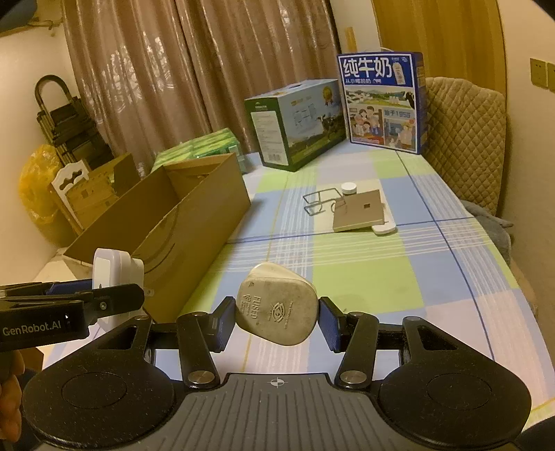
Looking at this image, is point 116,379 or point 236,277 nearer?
point 116,379

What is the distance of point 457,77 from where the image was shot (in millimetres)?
558

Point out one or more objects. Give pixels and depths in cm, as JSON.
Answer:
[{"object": "beige fused plug", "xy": [276, 308], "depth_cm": 13.4}]

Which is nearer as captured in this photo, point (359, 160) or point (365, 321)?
point (365, 321)

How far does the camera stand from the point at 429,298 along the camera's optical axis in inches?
11.47

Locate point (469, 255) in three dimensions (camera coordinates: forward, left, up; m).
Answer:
(0.321, -0.296, -0.024)

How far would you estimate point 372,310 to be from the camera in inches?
11.99

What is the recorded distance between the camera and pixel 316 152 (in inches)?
27.32

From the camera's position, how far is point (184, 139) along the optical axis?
164.1cm

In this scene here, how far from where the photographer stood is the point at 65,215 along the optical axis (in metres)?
1.15

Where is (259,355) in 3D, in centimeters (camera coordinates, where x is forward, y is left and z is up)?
(29.3, 2.2, -13.9)

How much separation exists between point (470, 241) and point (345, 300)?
0.24 meters

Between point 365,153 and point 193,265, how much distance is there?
0.54m

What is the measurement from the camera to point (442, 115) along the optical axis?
0.60m

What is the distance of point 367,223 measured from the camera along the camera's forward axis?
412mm

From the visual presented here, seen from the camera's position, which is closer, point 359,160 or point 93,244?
point 93,244

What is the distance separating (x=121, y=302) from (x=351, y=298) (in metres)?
0.27

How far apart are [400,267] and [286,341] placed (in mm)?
274
